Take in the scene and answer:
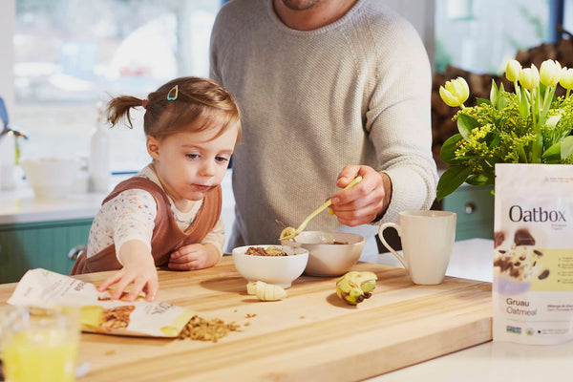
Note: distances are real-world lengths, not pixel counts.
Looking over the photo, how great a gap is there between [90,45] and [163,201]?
6.67 ft

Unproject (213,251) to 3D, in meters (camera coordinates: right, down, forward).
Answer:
(-0.16, 0.14, 1.51)

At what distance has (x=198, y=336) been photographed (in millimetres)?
947

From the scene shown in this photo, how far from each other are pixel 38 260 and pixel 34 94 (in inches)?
45.0

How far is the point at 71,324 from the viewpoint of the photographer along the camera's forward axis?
68cm

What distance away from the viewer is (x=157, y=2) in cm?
341

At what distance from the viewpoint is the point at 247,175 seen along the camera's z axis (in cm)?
199

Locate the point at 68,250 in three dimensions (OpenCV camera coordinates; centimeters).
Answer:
(-76, 21, 236)

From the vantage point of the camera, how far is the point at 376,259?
1766mm

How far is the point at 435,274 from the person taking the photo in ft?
4.30

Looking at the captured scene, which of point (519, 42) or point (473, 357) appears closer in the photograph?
point (473, 357)

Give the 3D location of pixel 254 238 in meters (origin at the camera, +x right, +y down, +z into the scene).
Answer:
(-0.09, 0.14, 2.01)

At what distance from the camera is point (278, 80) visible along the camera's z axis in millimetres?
1926

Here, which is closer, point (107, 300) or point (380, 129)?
point (107, 300)

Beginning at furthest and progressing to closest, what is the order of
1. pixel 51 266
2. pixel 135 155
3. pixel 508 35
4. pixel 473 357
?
pixel 508 35 > pixel 135 155 > pixel 51 266 > pixel 473 357

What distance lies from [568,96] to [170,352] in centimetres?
80

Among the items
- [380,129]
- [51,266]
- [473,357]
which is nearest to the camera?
[473,357]

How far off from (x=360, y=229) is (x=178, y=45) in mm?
1987

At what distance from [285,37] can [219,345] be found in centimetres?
120

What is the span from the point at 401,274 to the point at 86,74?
7.70 ft

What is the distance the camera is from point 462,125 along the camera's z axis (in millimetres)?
1219

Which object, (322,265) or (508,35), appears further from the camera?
(508,35)

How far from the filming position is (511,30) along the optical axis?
487cm
